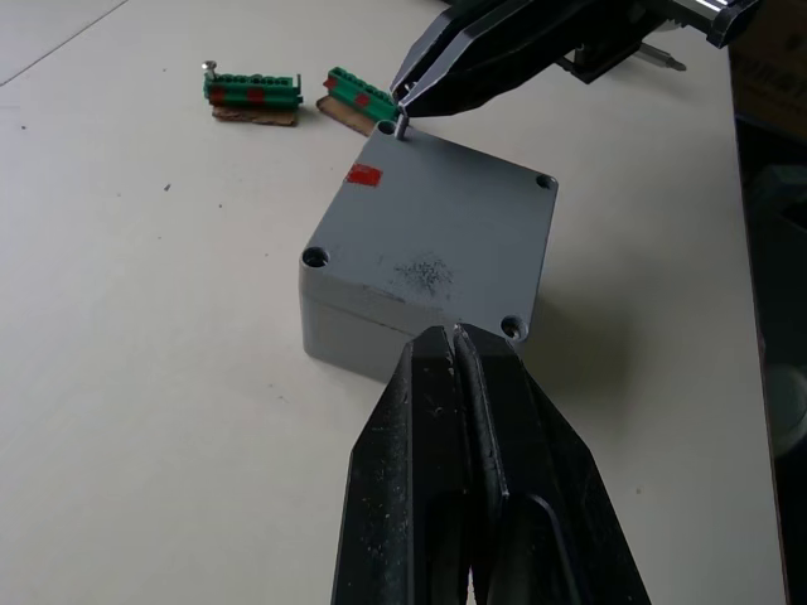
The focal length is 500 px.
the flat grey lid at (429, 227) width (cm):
7.1
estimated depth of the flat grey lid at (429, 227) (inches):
6.5
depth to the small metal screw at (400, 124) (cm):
18.1
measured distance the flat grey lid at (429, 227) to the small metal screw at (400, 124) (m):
0.044
